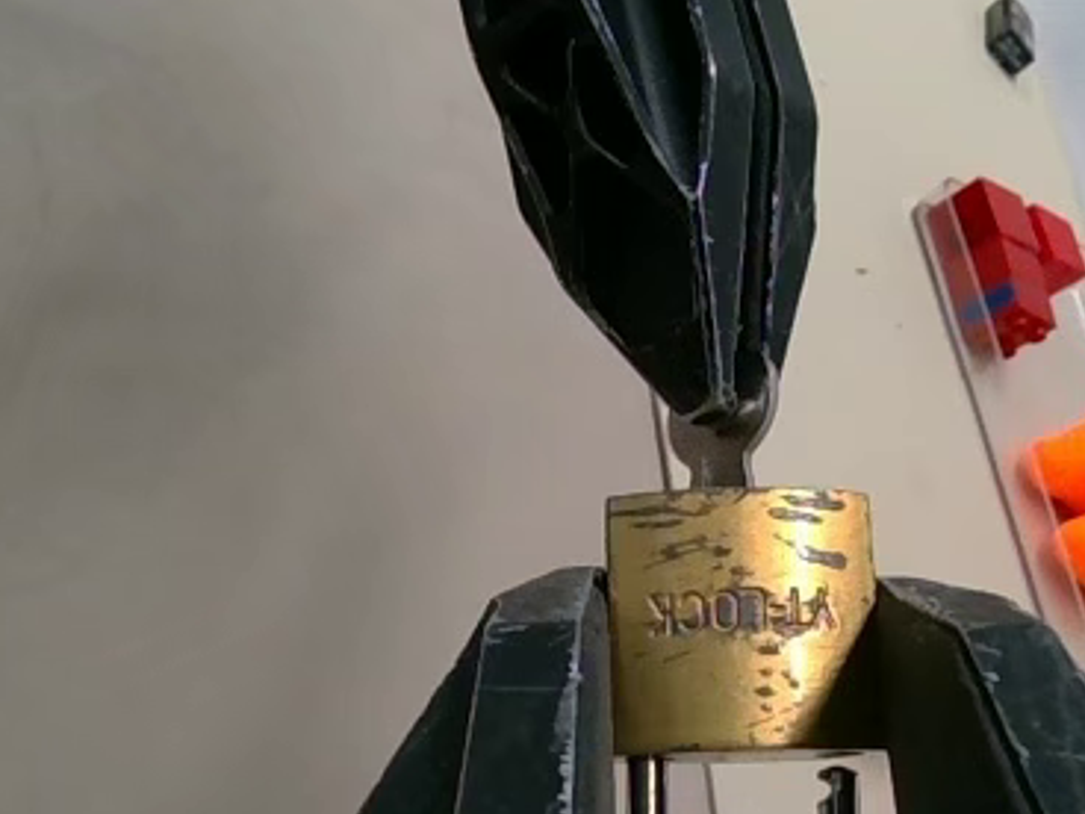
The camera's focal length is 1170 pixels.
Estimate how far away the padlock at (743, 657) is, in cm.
10.4
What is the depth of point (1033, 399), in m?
0.514
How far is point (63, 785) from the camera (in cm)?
19.4
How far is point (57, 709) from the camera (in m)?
0.197
